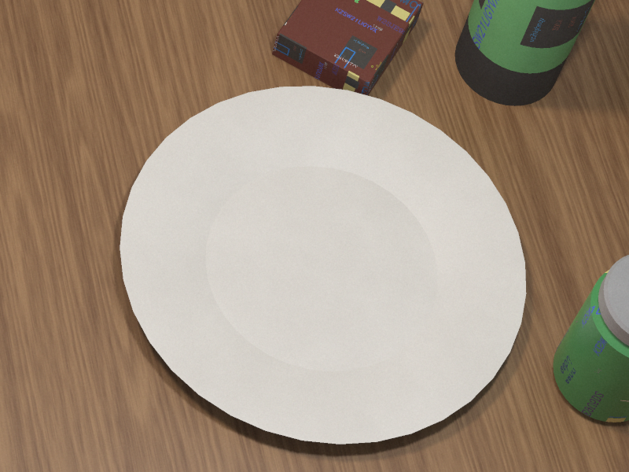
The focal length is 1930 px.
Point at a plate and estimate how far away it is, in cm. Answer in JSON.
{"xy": [323, 264], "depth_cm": 127.2}
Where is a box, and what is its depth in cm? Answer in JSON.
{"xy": [346, 39], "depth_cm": 134.3}
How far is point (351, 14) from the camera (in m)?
1.355
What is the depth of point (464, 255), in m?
1.288
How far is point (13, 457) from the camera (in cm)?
116.9
